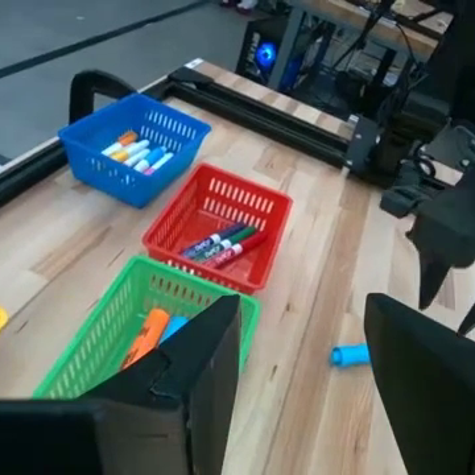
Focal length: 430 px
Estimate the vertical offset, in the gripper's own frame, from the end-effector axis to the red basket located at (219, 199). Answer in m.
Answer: 0.067 down
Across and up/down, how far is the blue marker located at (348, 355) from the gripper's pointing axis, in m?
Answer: 0.064 right, then 0.178 down
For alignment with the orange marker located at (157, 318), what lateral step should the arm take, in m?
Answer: 0.103 left
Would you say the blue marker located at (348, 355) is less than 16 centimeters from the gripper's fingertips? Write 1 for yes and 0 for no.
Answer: 0
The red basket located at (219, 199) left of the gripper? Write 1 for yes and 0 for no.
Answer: 1
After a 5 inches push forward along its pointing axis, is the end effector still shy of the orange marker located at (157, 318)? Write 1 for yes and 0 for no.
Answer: 1
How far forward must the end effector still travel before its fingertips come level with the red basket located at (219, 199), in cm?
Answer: 38.2
